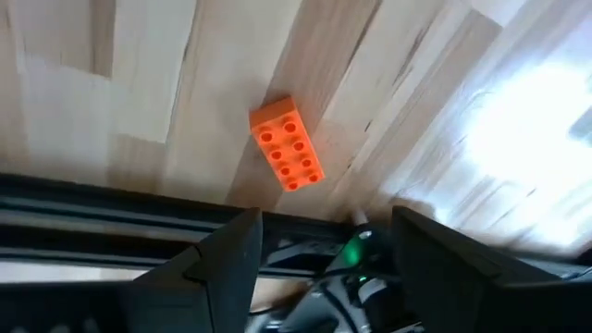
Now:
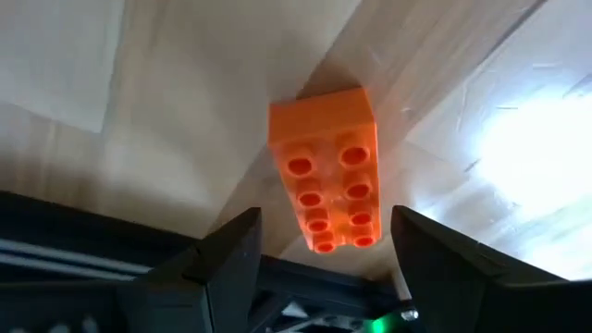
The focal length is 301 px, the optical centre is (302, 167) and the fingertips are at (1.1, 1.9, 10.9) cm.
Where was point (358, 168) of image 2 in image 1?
[294, 134]
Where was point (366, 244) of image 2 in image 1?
[316, 180]
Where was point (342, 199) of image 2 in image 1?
[293, 152]
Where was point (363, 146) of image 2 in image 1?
[295, 122]
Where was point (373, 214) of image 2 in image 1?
[313, 158]
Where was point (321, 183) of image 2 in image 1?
[279, 145]
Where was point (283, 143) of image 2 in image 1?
[257, 127]
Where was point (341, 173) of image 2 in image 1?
[287, 138]
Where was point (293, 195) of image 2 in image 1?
[268, 155]
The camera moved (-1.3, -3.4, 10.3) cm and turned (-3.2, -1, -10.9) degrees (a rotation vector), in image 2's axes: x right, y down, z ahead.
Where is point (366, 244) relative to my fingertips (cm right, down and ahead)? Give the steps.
In image 1: (316, 180)
Lens distortion: small
Without the rotation = (316, 180) rotated by (3.2, 1, 10.9) degrees = (320, 166)
Disparity in y = 166 - 244 = -78 px
Pixels from centre = 166 - 167 = -1 px
Depth = (focal length * move down - pixels from centre * move ahead) / disparity = (301 * (-3.4) - (-1) * 10.3) / (-78) = (-1023.4 - (-10.3)) / (-78) = -1013.1 / (-78) = 13.0 cm
Right of the camera = (x - centre x) * depth / focal length = (366 - 302) * 13.0 / 301 = 2.8 cm
Down from the camera = (y - centre y) * depth / focal length = (244 - 167) * 13.0 / 301 = 3.3 cm
Offset = (right, down, depth) - fingertips = (2.8, 3.3, 13.0) - (1.1, 1.9, 10.9) = (1.7, 1.4, 2.1) cm
Between the fingers? no
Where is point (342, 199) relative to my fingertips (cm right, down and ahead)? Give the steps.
In image 1: (293, 152)
Lens distortion: small
Without the rotation = (293, 152) rotated by (3.2, 1, 10.9) degrees = (303, 134)
Disparity in y = 134 - 199 = -65 px
Pixels from centre = 134 - 167 = -33 px
Depth = (focal length * move down - pixels from centre * move ahead) / disparity = (301 * (-3.4) - (-33) * 10.3) / (-65) = (-1023.4 - (-339.9)) / (-65) = -683.5 / (-65) = 10.5 cm
Right of the camera = (x - centre x) * depth / focal length = (342 - 302) * 10.5 / 301 = 1.4 cm
Down from the camera = (y - centre y) * depth / focal length = (199 - 167) * 10.5 / 301 = 1.1 cm
Offset = (right, down, depth) - fingertips = (1.4, 1.1, 10.5) - (1.1, 1.9, 10.9) = (0.3, -0.8, -0.4) cm
Between the fingers? yes
